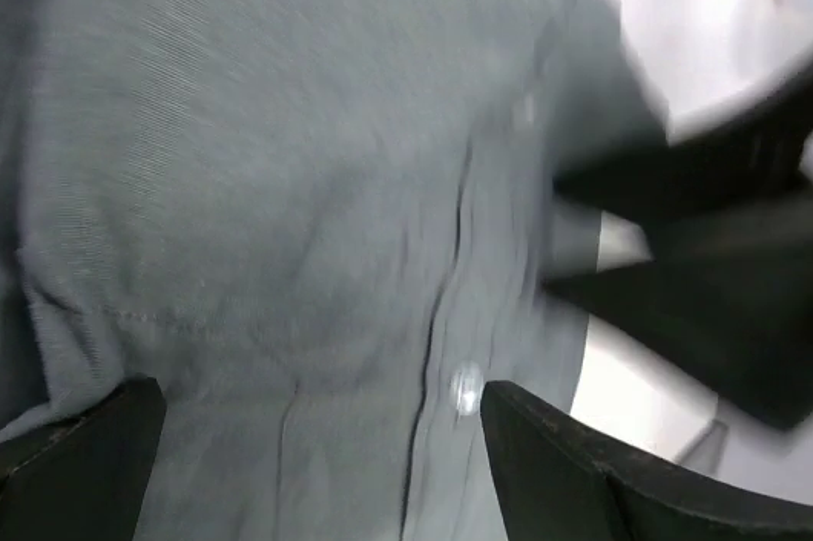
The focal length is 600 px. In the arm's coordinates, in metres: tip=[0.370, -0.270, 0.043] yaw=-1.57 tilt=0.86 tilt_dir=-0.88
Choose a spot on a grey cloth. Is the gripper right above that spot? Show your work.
Grey cloth: at (256, 178)
Where the gripper would land: (261, 359)
Offset right in the picture ~ 0.003 m
Offset up in the picture ~ 0.048 m
Picture right, in the arm's axes = (cos(yaw), sin(yaw)) = (cos(-1.57), sin(-1.57)) = (0.001, -1.000)
Picture up, in the arm's axes = (-sin(yaw), cos(yaw)) = (1.000, 0.001)
Move = offset right * picture right + offset up * picture up = 0.003 * (0.001, -1.000) + 0.048 * (1.000, 0.001) = (0.048, -0.003) m
Target = tip + move = (0.370, -0.270) + (0.048, -0.003) = (0.418, -0.273) m
Length of the move = sqrt(0.048**2 + (-0.003)**2) = 0.048 m
Lined up (within 0.02 m)? 0.048 >= 0.02, so no
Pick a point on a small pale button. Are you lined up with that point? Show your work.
Small pale button: at (468, 379)
Where the gripper would land: (261, 359)
Offset right in the picture ~ 0.100 m
Offset up in the picture ~ -0.042 m
Picture right, in the arm's axes = (cos(yaw), sin(yaw)) = (cos(-1.57), sin(-1.57)) = (0.001, -1.000)
Picture up, in the arm's axes = (-sin(yaw), cos(yaw)) = (1.000, 0.001)
Move = offset right * picture right + offset up * picture up = 0.100 * (0.001, -1.000) + (-0.042) * (1.000, 0.001) = (-0.042, -0.100) m
Target = tip + move = (0.370, -0.270) + (-0.042, -0.100) = (0.328, -0.370) m
Length of the move = sqrt((-0.042)**2 + (-0.100)**2) = 0.108 m
Lined up (within 0.02 m)? 0.108 >= 0.02, so no
